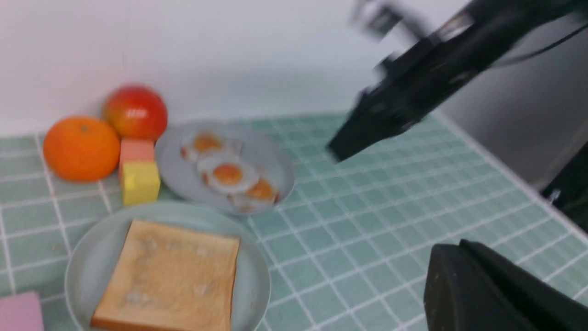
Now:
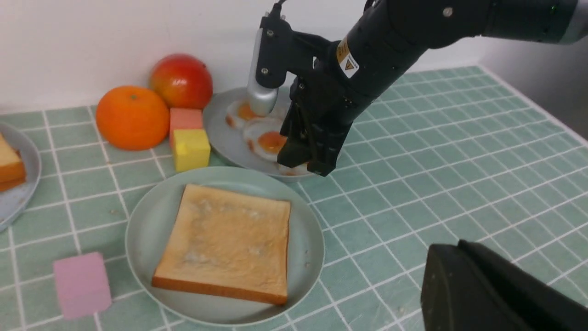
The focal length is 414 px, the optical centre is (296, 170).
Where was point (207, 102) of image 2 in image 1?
[161, 134]
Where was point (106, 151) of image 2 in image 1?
[51, 182]
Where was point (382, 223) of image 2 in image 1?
[329, 261]
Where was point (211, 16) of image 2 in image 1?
[168, 52]
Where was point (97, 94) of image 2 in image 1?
[45, 122]
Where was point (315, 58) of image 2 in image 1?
moved
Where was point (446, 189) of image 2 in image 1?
[391, 228]
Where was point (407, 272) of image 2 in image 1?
[351, 311]
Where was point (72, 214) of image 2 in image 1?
[9, 250]
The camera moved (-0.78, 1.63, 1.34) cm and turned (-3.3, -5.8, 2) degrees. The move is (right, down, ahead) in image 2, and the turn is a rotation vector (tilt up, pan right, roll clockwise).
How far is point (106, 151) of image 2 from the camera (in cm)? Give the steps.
Match in image 1: (51, 182)
Lens distortion: small
Corrected for the turn = (51, 182) rotated by (3.3, 5.8, -2) degrees = (105, 166)
Shift in y = 166 - 151 = 15 px
Pixels from centre = 166 - 170 = -4 px
Depth = (focal length * move down - pixels from centre * move ahead) / shift = (414 * 1.63 - (-4) * 1.34) / 15 = (674.82 - (-5.36)) / 15 = 680.18 / 15 = 45.3 cm
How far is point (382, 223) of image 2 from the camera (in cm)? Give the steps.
Match in image 1: (329, 261)
Lens distortion: small
Corrected for the turn = (329, 261) rotated by (3.3, 5.8, -2) degrees = (374, 235)
Shift in y = 235 - 223 = 12 px
Pixels from centre = 235 - 170 = 65 px
Depth = (focal length * move down - pixels from centre * move ahead) / shift = (414 * 1.63 - 65 * 1.34) / 12 = (674.82 - 87.1) / 12 = 587.72 / 12 = 49.0 cm
